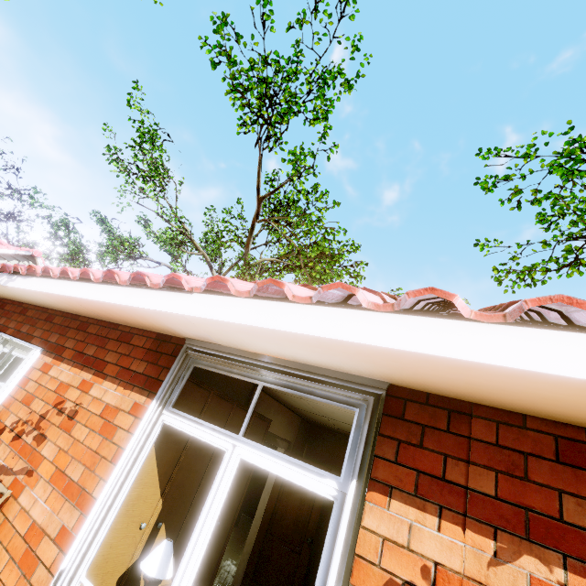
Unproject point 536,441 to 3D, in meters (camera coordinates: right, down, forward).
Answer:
(1.29, 0.79, 1.55)

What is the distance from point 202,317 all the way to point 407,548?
72.1 inches

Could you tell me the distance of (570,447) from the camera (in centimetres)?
149

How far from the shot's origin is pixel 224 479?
6.92ft

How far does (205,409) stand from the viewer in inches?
129

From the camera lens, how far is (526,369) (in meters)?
1.22

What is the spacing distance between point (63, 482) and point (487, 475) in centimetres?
333

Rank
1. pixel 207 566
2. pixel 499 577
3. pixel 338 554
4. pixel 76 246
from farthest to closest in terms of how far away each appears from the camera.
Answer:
pixel 76 246, pixel 207 566, pixel 338 554, pixel 499 577

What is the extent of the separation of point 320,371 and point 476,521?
1.18 metres

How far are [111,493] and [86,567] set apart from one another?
0.46m

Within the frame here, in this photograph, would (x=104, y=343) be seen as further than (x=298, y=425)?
No

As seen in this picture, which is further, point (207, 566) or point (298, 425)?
point (298, 425)

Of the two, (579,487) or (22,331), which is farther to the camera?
(22,331)

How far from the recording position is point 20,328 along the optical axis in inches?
184

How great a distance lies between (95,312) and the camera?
3.56 metres

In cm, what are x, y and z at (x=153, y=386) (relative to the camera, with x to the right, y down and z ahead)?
(-135, 91, 284)

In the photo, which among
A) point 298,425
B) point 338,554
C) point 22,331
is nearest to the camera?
point 338,554

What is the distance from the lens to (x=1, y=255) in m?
12.4

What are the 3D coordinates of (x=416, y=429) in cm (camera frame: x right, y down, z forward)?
(75, 84, 179)

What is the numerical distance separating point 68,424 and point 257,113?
1072 cm

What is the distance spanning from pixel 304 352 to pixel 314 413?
3.49 m

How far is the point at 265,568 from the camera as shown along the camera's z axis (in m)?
4.80

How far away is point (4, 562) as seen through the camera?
2.38 metres
